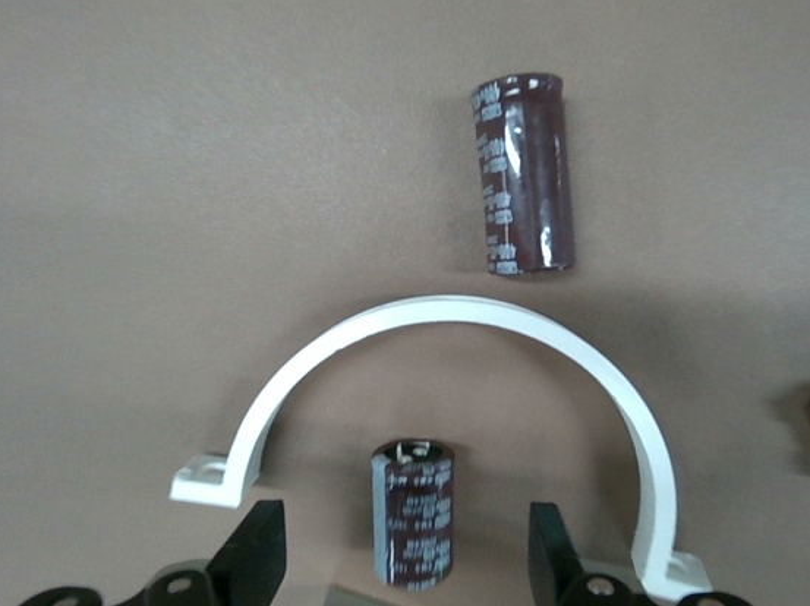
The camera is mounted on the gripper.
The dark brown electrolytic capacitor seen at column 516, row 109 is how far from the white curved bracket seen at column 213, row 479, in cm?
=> 16.4 centimeters
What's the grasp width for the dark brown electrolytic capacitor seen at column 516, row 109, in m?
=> 0.027 meters
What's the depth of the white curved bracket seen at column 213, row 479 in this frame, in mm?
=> 204 millimeters
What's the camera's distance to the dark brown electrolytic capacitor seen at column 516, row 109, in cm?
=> 17.6 centimeters
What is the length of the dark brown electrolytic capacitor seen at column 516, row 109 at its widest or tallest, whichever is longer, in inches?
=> 2.4 inches
